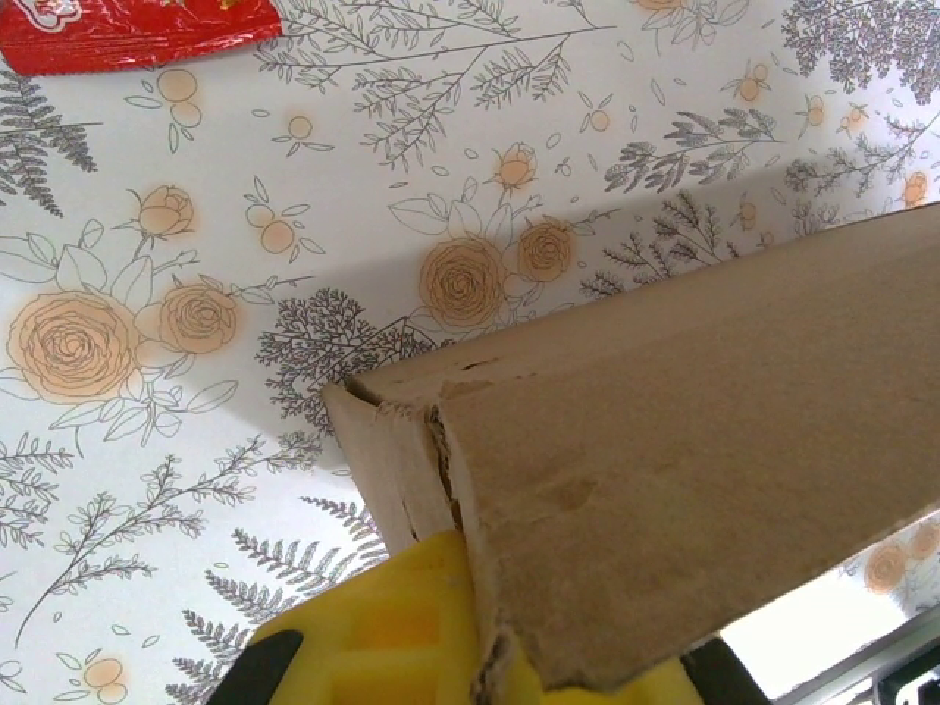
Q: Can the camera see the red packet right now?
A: Yes.
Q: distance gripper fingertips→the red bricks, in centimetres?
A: Can't see any red bricks.
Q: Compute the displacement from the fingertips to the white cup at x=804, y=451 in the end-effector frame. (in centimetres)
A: Can't see any white cup.
